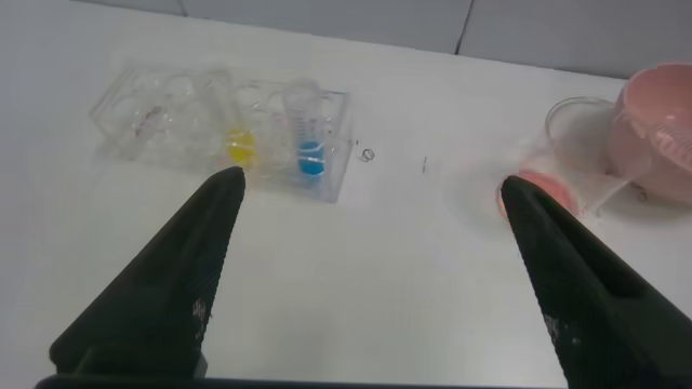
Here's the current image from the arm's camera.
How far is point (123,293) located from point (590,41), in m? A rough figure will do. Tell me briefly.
Looks like 0.52 m.
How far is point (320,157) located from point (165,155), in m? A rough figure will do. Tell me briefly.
Looks like 0.19 m.
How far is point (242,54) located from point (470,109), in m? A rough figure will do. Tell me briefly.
Looks like 0.31 m.
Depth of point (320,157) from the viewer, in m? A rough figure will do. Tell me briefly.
0.32 m or so.
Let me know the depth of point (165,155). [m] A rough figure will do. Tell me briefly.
Roughly 0.39 m from the viewpoint.
